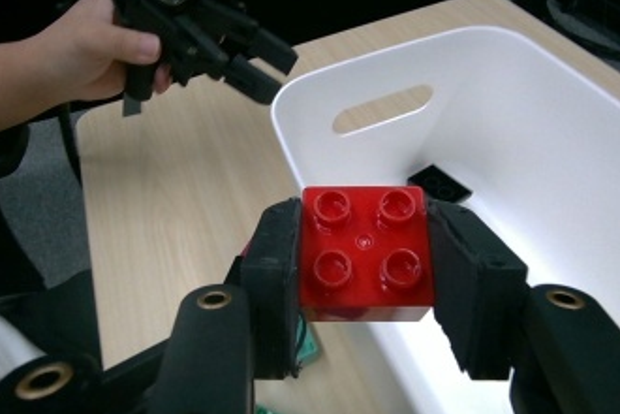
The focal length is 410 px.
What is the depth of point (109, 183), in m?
0.411
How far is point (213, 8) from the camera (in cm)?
32.1
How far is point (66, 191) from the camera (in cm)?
123.4
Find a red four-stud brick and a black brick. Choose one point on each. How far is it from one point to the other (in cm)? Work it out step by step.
Red four-stud brick: at (363, 253), depth: about 10.5 cm
Black brick: at (436, 183), depth: about 35.2 cm
Difference in the image plane: about 9.1 cm
Depth difference = 35.2 - 10.5 = 24.7 cm
Straight-line distance = sqrt(difference in the image plane^2 + depth difference^2) = sqrt(9.1^2 + 24.7^2) = 26.3 cm
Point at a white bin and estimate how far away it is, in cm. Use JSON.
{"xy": [532, 149], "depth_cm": 29.4}
